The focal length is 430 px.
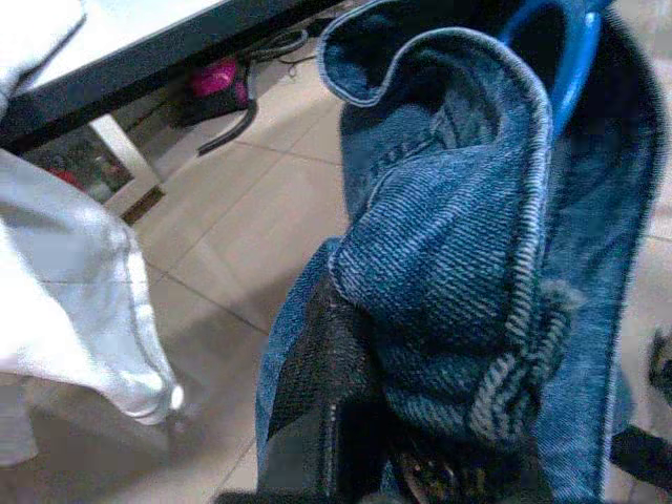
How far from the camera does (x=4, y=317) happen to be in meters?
0.181

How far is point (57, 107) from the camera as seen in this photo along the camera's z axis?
22.0 cm

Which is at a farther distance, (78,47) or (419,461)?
(78,47)

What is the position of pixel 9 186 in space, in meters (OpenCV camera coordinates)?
(-0.155, -0.031, 0.200)

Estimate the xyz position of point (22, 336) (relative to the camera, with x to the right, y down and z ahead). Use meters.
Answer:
(-0.138, 0.037, 0.185)

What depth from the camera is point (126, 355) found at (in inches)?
9.01

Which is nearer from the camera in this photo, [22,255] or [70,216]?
[22,255]

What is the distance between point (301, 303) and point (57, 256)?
0.173 m

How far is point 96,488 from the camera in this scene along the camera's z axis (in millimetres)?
868

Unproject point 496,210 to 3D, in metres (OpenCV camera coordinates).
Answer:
(0.022, -0.006, 0.059)

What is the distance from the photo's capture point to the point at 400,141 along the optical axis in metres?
0.115

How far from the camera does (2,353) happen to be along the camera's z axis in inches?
7.27

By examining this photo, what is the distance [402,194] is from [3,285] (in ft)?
0.626

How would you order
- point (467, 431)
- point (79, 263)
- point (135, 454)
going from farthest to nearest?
point (135, 454), point (79, 263), point (467, 431)

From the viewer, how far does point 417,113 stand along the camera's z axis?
0.371 feet

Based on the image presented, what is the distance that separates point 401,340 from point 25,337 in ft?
0.633

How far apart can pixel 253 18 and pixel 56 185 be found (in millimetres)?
142

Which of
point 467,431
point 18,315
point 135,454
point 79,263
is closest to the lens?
point 467,431

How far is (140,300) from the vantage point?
269 millimetres

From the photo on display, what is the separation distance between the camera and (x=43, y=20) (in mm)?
256

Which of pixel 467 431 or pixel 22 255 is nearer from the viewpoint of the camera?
pixel 467 431

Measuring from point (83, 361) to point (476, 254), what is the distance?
20.7cm
